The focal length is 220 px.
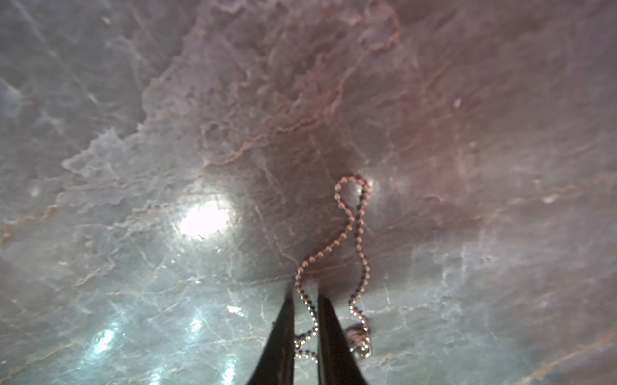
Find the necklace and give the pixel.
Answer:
(356, 219)

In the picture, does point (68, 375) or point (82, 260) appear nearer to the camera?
point (82, 260)

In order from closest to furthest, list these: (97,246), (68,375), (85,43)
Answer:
1. (85,43)
2. (97,246)
3. (68,375)

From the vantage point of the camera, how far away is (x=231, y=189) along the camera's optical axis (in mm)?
69

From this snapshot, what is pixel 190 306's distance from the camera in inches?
3.65

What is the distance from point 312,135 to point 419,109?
31 mm

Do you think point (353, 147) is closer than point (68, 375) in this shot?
Yes

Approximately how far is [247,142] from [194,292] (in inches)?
2.55

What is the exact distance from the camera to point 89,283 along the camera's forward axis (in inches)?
3.26

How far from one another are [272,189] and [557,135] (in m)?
0.091

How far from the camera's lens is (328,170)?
6.9 centimetres

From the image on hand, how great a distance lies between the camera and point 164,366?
4.40 inches

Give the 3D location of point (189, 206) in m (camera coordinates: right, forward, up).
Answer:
(-0.039, 0.071, -0.004)

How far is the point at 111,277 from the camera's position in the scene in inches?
3.24

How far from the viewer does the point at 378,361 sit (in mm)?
123

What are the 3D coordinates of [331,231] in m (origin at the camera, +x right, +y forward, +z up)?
(0.008, 0.080, -0.013)

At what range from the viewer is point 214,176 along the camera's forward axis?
0.220 feet

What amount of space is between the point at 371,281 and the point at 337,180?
48 millimetres

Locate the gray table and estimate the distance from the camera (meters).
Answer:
(132,99), 0.056 meters
